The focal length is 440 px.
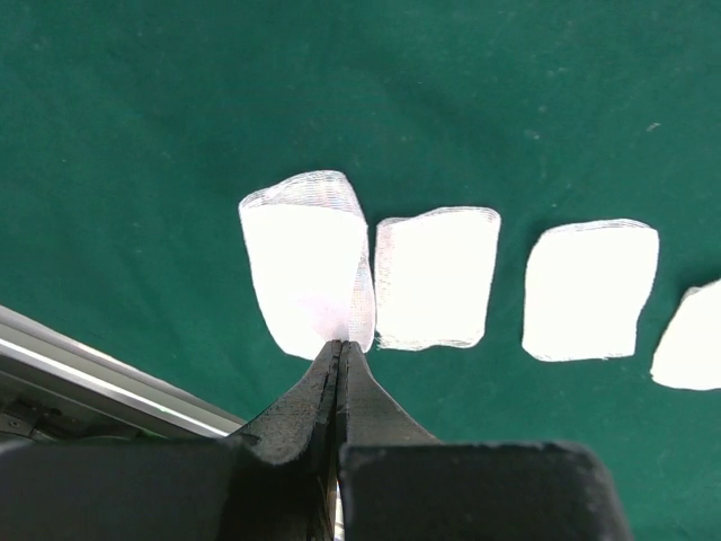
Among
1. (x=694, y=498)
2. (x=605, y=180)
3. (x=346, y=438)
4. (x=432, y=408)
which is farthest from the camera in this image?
(x=694, y=498)

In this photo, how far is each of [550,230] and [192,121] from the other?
14.7 cm

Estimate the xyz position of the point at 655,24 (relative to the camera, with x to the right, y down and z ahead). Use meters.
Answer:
(0.094, -0.082, 0.142)

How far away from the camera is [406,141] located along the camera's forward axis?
165 millimetres

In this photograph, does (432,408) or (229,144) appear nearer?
(229,144)

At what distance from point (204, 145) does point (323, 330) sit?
0.086m

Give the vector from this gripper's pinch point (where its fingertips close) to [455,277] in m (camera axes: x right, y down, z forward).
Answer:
(0.046, -0.023, 0.042)

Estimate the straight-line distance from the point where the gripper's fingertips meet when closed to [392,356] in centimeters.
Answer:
7.5

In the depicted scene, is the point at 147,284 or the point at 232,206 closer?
the point at 232,206

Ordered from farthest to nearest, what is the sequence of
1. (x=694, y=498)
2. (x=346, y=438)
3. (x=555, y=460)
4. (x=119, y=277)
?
(x=694, y=498), (x=119, y=277), (x=346, y=438), (x=555, y=460)

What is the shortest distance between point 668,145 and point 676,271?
2.22 inches

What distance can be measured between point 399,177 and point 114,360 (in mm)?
179

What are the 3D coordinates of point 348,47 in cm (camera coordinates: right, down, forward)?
(-0.7, -7.8, 15.0)

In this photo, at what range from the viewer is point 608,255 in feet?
0.586

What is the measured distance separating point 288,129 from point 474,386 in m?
0.153

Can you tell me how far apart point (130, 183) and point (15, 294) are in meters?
0.092

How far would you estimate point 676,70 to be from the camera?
14.8 cm

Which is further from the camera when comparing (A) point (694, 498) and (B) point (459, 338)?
(A) point (694, 498)

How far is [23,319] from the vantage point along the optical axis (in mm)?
219

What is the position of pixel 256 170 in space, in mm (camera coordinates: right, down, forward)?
(-44, -41, 174)

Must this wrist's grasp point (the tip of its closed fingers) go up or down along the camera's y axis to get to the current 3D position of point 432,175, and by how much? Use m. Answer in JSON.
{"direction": "up", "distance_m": 0.063}

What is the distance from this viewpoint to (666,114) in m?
0.155

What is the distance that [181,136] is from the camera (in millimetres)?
169

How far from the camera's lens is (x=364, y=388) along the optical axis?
0.101m

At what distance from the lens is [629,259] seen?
18.0cm

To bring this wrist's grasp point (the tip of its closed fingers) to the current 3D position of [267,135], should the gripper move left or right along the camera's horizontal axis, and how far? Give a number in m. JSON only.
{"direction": "left", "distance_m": 0.030}

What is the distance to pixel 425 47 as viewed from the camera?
0.149 metres
